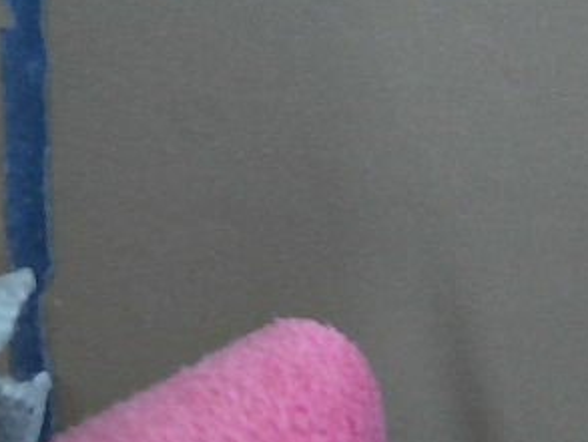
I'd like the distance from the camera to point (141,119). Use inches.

7.4 inches from the camera.

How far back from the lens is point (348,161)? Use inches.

Roughly 7.6 inches.

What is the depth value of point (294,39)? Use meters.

It's 0.192 meters away.

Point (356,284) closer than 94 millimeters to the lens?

no

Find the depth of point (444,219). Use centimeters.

Approximately 19.6 centimeters.

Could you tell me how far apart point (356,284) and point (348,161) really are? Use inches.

roughly 1.0 inches

